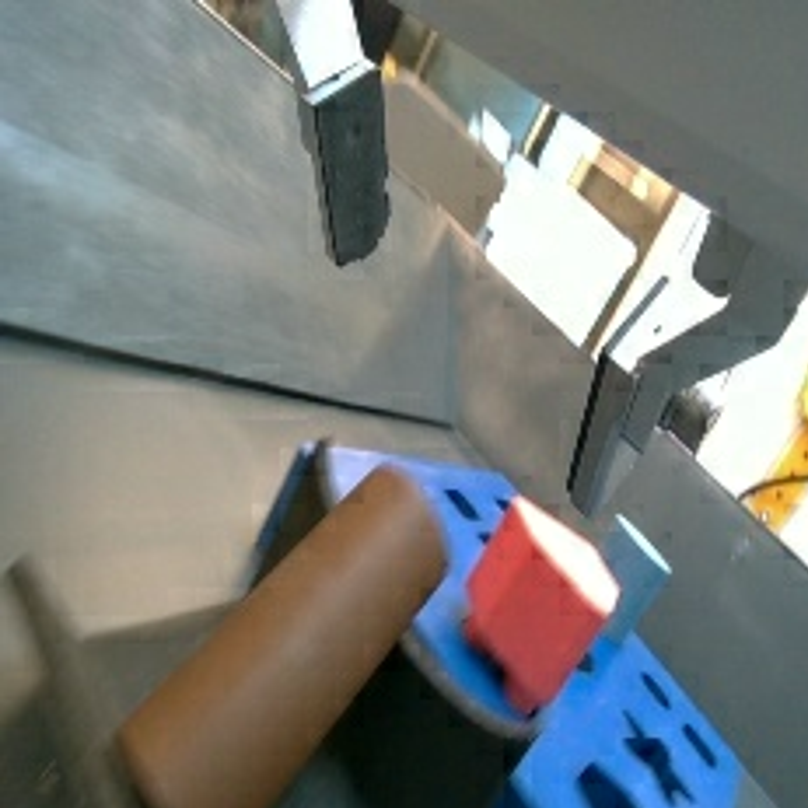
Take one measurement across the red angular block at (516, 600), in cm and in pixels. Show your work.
True span ~ 5.3 cm
Opposite edges: (474, 572), (585, 646)
Span in the image = sqrt((585 - 474)**2 + (646 - 572)**2) = 133 px
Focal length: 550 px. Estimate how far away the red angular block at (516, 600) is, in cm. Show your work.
Depth = focal length * true span / span in the image = 550 * 5.3 / 133 = 21.9 cm
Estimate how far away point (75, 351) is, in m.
0.297
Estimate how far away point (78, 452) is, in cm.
24.8
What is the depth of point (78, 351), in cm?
29.8
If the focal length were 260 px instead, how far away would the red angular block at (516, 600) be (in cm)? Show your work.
Depth = focal length * true span / span in the image = 260 * 5.3 / 133 = 10.4 cm
